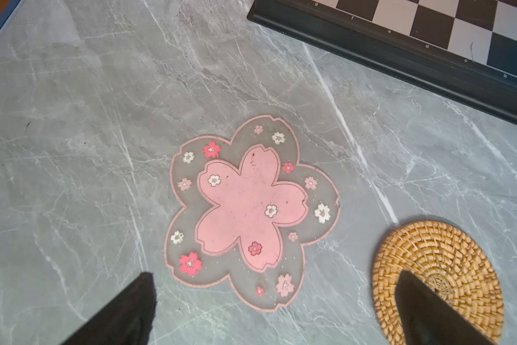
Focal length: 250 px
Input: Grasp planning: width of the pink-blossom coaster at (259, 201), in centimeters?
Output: Maybe 14.6 cm.
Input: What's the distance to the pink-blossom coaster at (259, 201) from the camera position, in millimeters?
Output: Approximately 220 mm.
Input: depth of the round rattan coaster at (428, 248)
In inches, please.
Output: Looks like 8.3 in.
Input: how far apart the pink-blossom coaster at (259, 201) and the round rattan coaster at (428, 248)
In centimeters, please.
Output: ~14.9 cm
